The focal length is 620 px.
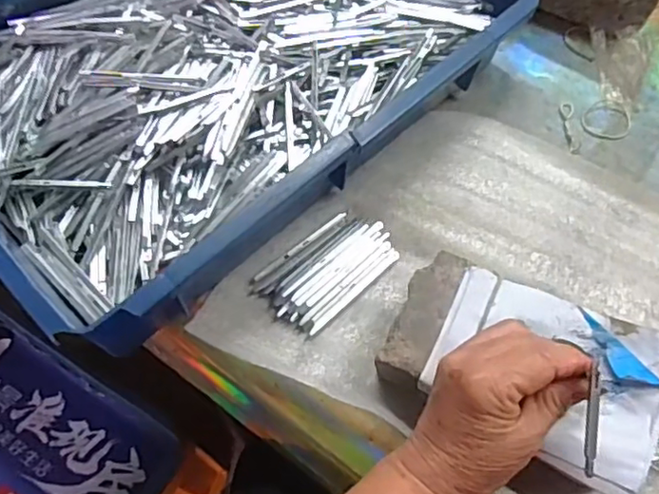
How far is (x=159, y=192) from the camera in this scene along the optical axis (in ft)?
1.467

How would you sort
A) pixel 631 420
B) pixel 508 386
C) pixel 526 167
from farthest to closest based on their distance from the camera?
1. pixel 526 167
2. pixel 631 420
3. pixel 508 386

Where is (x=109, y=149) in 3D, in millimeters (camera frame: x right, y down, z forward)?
(-156, -70, 441)

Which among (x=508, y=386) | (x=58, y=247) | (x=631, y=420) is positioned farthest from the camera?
(x=58, y=247)

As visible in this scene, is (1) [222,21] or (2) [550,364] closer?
(2) [550,364]

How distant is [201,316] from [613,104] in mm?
380

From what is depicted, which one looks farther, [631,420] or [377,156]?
[377,156]

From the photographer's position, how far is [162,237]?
441 mm

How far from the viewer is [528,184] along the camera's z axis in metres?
0.469

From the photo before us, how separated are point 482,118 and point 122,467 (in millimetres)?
488

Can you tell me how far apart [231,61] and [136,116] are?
0.081 meters

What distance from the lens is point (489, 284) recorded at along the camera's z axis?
1.321 ft

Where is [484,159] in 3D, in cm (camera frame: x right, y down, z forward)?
(12.0, -6.8, 47.5)

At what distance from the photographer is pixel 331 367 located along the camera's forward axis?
1.354 ft

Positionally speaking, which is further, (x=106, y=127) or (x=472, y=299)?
(x=106, y=127)

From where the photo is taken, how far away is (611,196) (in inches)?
18.60

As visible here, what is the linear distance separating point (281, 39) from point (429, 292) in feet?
0.753

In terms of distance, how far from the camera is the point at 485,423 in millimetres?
306

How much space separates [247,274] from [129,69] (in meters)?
0.177

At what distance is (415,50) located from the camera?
0.481 meters

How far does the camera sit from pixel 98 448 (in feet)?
2.102

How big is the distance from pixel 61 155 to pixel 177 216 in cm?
9.0

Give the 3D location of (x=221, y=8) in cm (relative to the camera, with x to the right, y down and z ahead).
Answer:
(-8.5, -18.8, 48.4)
